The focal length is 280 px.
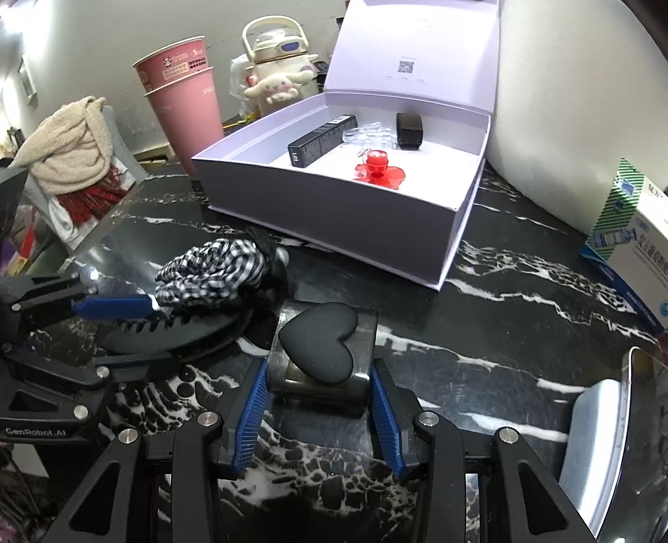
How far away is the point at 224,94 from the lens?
24.46 inches

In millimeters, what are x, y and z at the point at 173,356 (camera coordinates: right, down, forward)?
(-89, 46, 130)

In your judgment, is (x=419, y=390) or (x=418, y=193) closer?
(x=419, y=390)

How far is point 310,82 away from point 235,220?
0.842 ft

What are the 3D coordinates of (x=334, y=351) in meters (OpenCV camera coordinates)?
(0.000, 0.030, 0.101)

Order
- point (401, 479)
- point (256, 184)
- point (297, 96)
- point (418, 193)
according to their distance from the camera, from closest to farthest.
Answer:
point (401, 479), point (256, 184), point (418, 193), point (297, 96)

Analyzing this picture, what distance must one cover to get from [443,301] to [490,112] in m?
0.238

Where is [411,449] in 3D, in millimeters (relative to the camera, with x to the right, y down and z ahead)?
(23, 49, 64)

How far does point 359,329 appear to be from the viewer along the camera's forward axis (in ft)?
0.372

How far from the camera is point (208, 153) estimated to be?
0.225 meters

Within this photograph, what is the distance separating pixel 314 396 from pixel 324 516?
59 mm

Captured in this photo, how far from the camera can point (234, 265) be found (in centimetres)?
13.6

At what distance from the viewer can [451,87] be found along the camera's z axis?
25.0 centimetres

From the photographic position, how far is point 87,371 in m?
0.085

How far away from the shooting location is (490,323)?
14.4 cm

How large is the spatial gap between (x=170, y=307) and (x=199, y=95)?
0.772 feet

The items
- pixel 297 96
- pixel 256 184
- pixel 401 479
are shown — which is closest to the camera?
pixel 401 479

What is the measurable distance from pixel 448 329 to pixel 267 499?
128 millimetres

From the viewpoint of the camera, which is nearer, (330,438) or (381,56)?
(330,438)

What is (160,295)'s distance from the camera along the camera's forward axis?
0.149 metres

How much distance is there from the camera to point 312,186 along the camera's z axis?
16.4 cm

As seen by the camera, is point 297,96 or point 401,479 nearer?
point 401,479

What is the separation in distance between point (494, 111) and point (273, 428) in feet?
1.154
